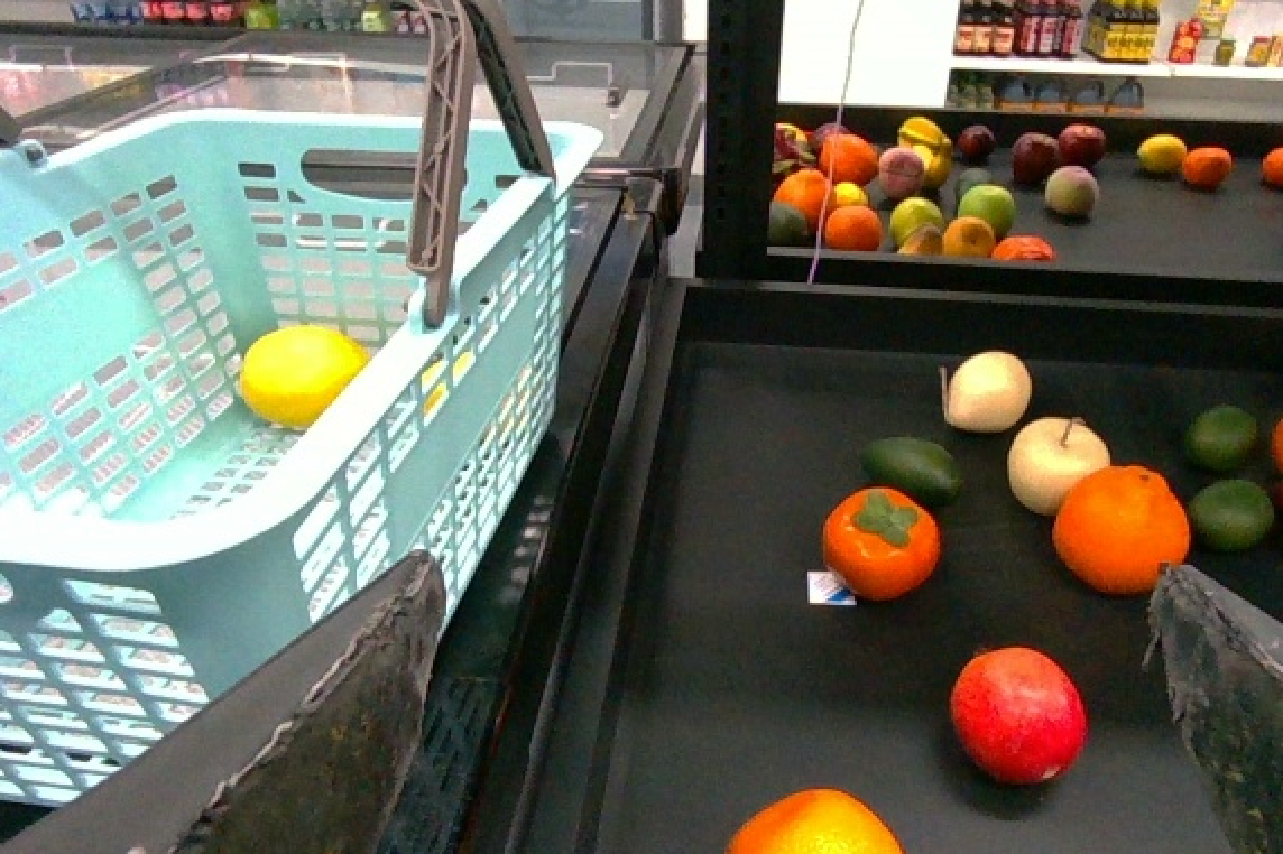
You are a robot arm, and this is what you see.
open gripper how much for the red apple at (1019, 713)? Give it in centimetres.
7.7 centimetres
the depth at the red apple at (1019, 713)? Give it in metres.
0.524 metres
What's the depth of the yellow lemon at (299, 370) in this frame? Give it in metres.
0.529 metres
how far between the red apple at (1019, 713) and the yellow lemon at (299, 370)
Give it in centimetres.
47.2 centimetres
